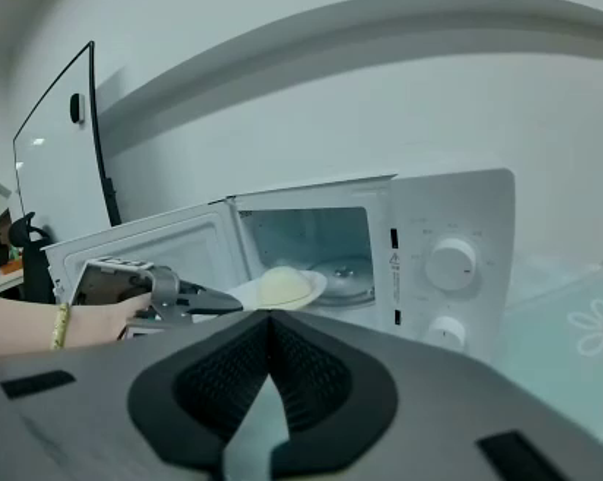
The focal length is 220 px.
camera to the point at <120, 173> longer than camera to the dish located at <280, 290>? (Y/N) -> Y
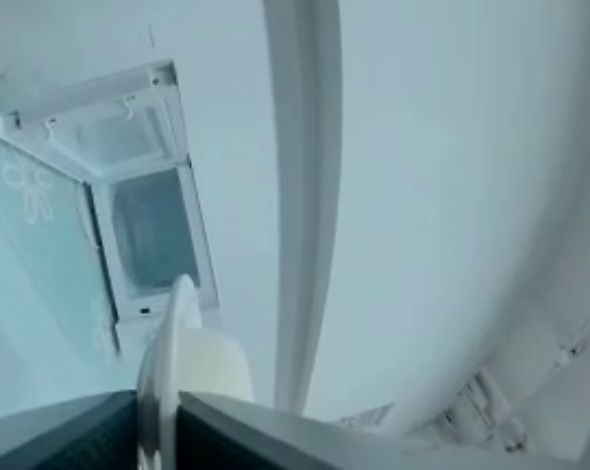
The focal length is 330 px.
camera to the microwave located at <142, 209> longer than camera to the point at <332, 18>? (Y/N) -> N
